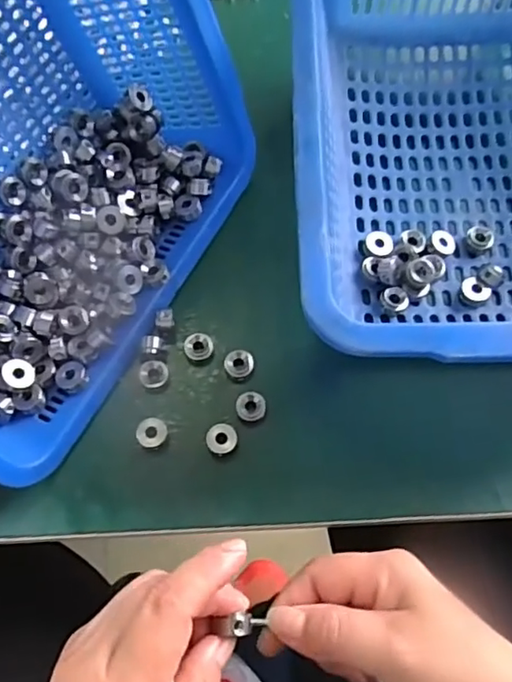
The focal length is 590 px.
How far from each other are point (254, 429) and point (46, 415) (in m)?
0.138

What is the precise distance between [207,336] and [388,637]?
22.3 centimetres

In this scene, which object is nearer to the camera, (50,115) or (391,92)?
(50,115)

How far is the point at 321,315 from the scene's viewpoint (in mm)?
313

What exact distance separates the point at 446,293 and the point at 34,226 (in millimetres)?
292

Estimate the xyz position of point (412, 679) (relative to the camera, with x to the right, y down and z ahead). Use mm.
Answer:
(67, 146, 252)

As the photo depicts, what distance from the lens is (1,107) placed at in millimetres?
389

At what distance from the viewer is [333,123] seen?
47.8cm

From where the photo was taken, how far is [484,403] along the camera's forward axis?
0.402 metres

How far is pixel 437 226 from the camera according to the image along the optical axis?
46.3cm

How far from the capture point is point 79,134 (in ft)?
1.411

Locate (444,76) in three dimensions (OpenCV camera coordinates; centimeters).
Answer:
(15.6, -21.8, 50.6)

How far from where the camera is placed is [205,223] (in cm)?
44.3

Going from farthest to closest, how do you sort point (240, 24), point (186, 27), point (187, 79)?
point (240, 24) → point (187, 79) → point (186, 27)

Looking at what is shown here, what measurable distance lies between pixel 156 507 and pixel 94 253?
182 mm

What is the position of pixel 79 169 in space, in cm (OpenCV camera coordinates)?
(-12.6, -12.3, 42.9)

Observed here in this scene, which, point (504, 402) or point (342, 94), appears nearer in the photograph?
point (504, 402)

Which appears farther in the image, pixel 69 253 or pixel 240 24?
pixel 240 24

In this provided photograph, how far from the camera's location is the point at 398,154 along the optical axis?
48.5 centimetres

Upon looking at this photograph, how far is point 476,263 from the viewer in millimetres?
445

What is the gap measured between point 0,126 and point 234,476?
0.277 meters

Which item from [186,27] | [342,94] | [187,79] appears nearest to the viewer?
[186,27]

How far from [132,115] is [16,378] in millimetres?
208
